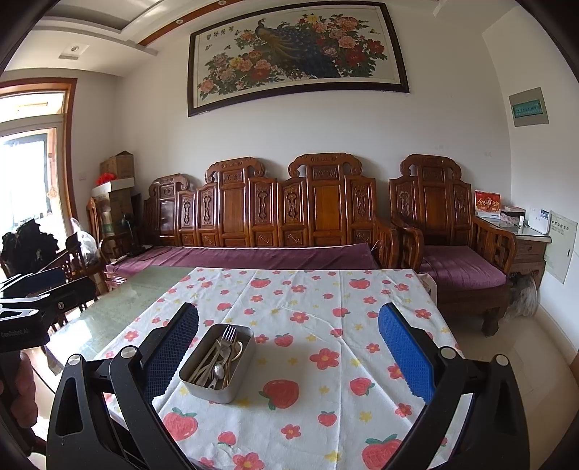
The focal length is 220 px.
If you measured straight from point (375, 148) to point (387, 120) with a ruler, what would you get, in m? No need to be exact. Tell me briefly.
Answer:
A string stretched from point (375, 148) to point (387, 120) would measure 0.24 metres.
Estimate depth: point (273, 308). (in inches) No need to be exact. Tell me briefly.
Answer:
Looking through the camera, point (273, 308) is about 27 inches away.
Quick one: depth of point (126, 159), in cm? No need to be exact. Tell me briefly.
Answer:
Point (126, 159) lies at roughly 174 centimetres from the camera.
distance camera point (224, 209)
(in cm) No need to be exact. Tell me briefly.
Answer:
Looking through the camera, point (224, 209) is about 168 centimetres away.
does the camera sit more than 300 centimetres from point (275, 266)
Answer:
No
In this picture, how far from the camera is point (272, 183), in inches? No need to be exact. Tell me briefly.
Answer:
The estimated depth of point (272, 183) from the camera is 62 inches.
